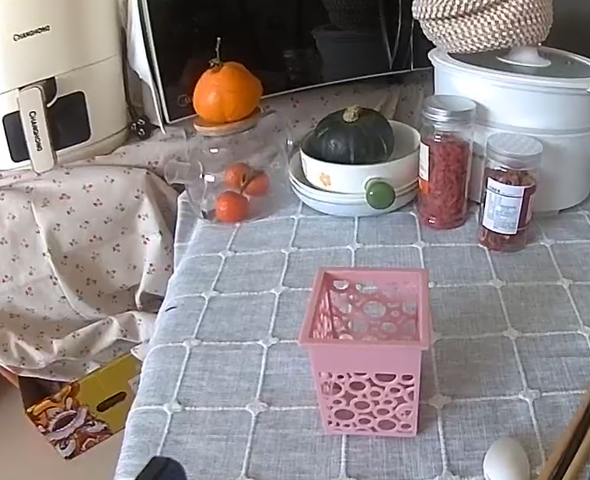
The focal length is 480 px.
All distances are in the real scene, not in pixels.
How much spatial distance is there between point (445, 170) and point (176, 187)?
378 millimetres

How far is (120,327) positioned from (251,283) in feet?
1.027

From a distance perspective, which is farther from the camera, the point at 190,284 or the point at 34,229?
the point at 34,229

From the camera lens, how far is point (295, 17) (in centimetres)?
60.7

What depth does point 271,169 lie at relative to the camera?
0.623 m

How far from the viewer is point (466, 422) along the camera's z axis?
315mm

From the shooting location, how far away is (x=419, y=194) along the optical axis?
53.2 centimetres

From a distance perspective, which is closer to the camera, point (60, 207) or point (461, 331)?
point (461, 331)

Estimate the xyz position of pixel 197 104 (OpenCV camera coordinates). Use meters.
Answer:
(-0.117, -0.159, 0.539)

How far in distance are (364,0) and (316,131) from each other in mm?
228

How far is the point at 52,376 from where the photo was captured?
664mm

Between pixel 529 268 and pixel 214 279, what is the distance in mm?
332

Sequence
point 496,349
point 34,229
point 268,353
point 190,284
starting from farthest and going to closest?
point 34,229, point 190,284, point 268,353, point 496,349

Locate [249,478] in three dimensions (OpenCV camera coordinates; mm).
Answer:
(-37, 163, 304)

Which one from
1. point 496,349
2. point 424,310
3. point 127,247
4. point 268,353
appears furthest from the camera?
point 127,247

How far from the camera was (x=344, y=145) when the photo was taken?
21.59 inches

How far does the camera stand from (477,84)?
47.0cm

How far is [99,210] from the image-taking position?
2.043ft

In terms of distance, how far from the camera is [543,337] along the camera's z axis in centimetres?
37.1

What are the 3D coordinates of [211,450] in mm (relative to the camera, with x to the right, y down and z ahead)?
(-68, 153, 331)

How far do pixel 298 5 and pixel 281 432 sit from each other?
0.532 m

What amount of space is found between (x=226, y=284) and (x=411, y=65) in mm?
450

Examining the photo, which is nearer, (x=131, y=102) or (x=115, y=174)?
(x=115, y=174)
